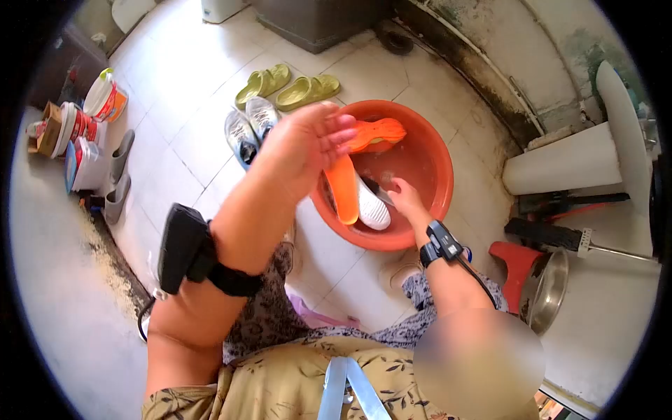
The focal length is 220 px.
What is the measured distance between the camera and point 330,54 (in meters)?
0.775

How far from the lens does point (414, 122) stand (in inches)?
25.15

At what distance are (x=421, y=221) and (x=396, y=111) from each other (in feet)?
1.364

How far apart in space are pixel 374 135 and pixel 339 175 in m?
0.174

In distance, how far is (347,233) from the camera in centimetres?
58.9

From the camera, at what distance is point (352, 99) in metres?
0.801

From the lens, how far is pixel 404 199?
0.453 meters

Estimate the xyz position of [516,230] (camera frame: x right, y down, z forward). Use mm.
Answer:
(943, 115, 856)

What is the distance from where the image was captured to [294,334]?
1.092 ft

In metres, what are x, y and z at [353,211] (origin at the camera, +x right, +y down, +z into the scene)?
(0.041, 0.006, 0.636)

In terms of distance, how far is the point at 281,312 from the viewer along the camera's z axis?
1.044 ft

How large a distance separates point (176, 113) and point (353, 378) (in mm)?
1095

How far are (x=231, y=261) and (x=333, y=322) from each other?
2.057 feet

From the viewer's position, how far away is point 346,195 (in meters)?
0.631

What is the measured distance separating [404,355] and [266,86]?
2.901ft

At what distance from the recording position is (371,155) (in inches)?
27.07

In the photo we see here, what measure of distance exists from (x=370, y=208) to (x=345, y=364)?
48.0 centimetres

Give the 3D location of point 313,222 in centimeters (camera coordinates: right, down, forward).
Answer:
(-9.2, 4.3, 74.0)
